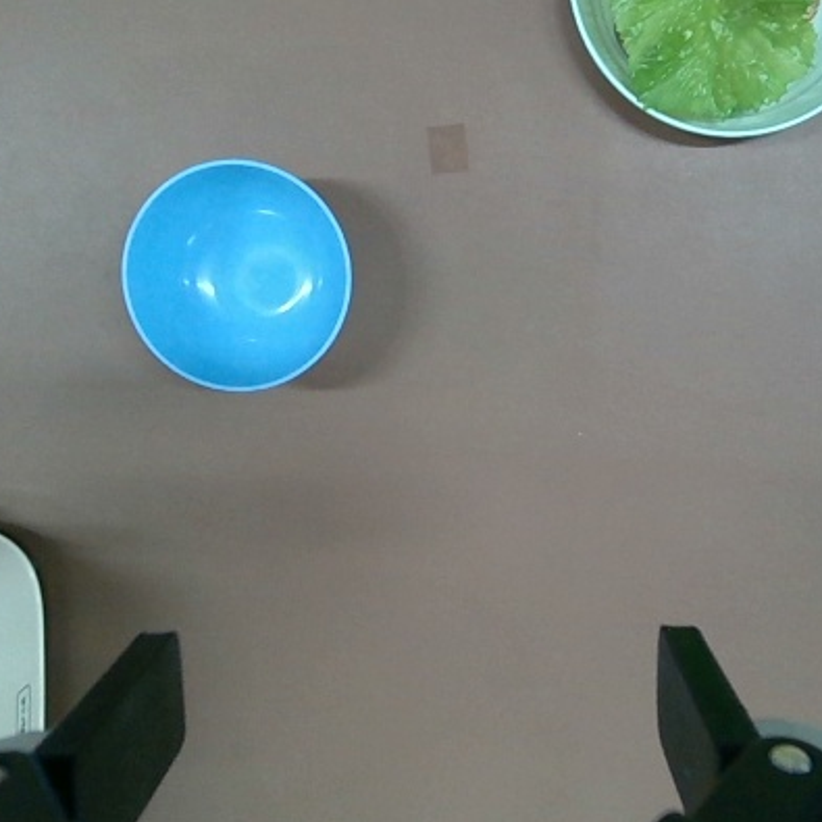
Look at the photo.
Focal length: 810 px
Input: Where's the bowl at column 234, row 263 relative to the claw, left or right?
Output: Left, judging by the image.
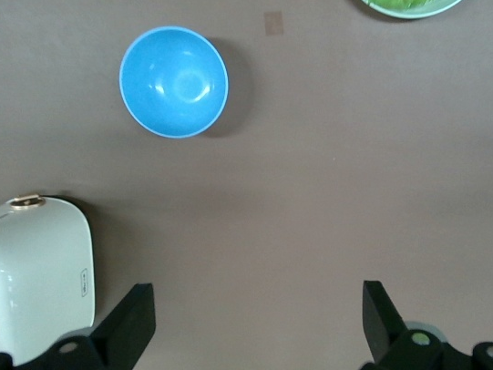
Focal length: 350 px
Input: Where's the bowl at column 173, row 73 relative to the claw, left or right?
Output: Left, judging by the image.
